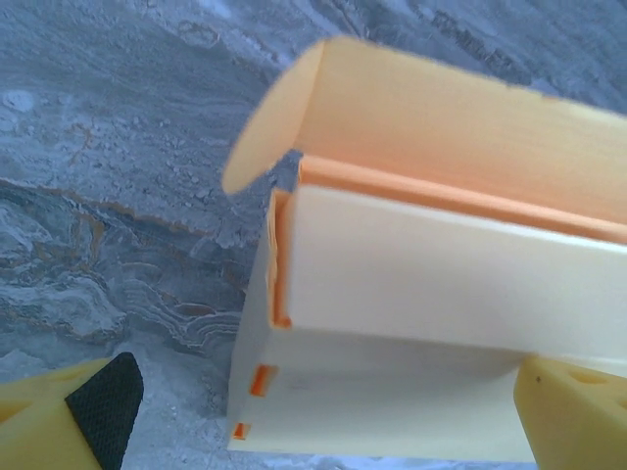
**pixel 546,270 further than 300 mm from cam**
nope

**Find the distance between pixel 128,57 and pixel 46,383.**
166 mm

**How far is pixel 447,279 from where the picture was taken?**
91 mm

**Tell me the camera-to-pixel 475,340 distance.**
84 mm

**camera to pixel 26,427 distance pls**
61 mm

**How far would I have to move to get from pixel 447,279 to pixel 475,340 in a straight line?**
15 mm

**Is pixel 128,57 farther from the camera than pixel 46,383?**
yep

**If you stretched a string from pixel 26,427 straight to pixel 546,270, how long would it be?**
117 mm

